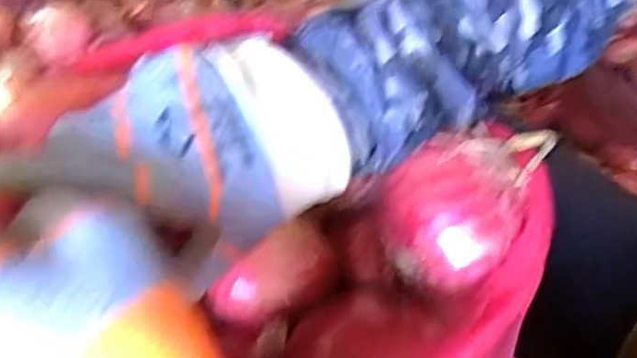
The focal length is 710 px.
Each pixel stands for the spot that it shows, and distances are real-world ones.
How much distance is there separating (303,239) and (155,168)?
117 millimetres

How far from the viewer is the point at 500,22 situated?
358mm

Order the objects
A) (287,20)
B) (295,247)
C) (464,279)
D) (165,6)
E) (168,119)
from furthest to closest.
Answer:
(287,20) → (165,6) → (295,247) → (464,279) → (168,119)

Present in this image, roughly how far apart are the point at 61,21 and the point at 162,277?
929 mm

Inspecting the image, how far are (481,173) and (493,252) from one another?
0.037 meters

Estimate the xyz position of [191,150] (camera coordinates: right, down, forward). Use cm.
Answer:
(-5.0, -1.1, 27.6)

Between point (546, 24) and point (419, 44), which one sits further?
point (546, 24)

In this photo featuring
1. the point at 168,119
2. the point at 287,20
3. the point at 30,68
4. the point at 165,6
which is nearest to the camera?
the point at 168,119

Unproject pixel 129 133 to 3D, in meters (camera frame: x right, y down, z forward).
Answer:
(-0.076, -0.018, 0.282)

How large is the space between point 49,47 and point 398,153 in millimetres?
832

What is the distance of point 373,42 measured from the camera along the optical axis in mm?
329

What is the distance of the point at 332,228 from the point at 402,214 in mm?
90

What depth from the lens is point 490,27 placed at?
0.358 metres

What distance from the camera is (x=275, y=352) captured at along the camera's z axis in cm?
33.0

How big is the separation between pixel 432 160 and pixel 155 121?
124 mm

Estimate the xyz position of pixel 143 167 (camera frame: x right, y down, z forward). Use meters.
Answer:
(-0.067, -0.004, 0.270)

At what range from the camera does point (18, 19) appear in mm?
971

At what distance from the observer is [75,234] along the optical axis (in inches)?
7.92

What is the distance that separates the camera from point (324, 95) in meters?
0.315

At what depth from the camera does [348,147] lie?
1.047 ft

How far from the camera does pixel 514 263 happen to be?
303 mm

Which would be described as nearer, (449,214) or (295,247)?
(449,214)
